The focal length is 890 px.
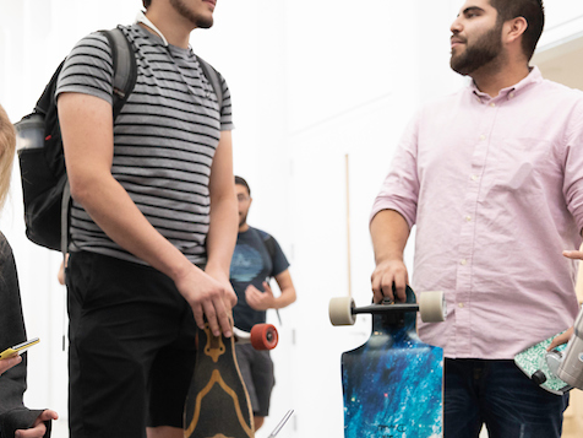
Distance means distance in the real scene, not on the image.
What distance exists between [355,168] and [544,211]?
4.02m

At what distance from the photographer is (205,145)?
2348mm

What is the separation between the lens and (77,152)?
6.91 feet

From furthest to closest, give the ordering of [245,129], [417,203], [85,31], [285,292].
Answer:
[85,31] > [245,129] > [285,292] > [417,203]

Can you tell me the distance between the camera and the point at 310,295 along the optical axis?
6734 mm

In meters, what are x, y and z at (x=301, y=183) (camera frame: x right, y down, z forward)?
(0.08, -0.27, 6.98)

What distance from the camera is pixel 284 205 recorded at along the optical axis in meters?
7.09

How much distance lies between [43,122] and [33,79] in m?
13.2

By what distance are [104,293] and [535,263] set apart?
1.03 metres

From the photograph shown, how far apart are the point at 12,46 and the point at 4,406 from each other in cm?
1563

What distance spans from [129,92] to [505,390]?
1157 mm

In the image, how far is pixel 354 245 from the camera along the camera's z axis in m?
6.26

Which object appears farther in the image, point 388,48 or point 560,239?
point 388,48

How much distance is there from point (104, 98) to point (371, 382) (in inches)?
36.1

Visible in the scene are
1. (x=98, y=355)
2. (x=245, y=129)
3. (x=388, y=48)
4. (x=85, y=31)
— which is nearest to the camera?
(x=98, y=355)

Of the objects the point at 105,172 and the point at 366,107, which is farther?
the point at 366,107

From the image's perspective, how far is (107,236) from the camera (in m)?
2.17

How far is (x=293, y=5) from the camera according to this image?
728 centimetres

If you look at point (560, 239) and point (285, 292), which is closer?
point (560, 239)

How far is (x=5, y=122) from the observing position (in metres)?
2.14

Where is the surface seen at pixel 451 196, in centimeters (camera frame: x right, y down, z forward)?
(40, -5, 226)

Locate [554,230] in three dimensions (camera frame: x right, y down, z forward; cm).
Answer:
(63, 3, 217)

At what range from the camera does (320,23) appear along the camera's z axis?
6.78 metres
